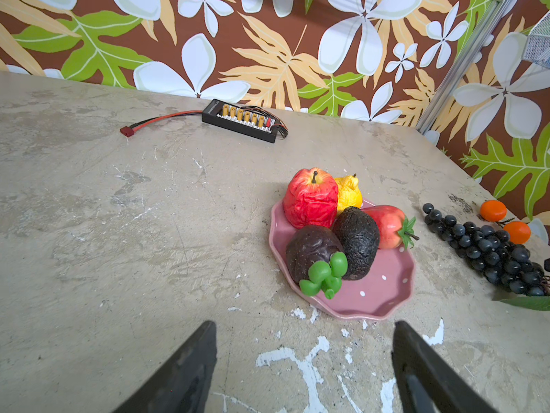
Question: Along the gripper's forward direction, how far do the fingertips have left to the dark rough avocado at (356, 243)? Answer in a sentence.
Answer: Along the tool axis, the dark rough avocado at (356, 243) sits beyond the tool tip by 14.3 centimeters.

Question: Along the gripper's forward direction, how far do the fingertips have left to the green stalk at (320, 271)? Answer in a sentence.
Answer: Along the tool axis, the green stalk at (320, 271) sits beyond the tool tip by 9.7 centimeters.

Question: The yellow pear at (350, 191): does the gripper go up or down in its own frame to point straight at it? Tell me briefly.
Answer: Move down.

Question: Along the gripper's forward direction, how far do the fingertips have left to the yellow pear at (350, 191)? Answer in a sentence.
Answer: Along the tool axis, the yellow pear at (350, 191) sits beyond the tool tip by 22.7 centimeters.

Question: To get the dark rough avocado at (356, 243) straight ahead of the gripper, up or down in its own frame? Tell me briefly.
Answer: Go down.

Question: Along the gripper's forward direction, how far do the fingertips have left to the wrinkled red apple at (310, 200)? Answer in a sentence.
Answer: Along the tool axis, the wrinkled red apple at (310, 200) sits beyond the tool tip by 17.3 centimeters.

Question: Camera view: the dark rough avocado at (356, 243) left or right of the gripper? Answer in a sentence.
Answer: To grasp the dark rough avocado at (356, 243), the jaws have to slide right.

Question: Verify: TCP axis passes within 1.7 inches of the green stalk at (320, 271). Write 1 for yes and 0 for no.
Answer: 0

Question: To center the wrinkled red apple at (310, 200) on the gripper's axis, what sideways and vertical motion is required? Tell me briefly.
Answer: Shift 0.6 centimeters right and 2.7 centimeters down.

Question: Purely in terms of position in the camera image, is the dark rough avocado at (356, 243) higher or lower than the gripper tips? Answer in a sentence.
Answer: The dark rough avocado at (356, 243) is higher in the camera image.

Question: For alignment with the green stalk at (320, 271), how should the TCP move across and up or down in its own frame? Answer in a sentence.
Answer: It's 1.4 centimeters right and 5.6 centimeters down in the gripper's frame.

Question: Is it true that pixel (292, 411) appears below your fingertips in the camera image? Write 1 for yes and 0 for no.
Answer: 1.

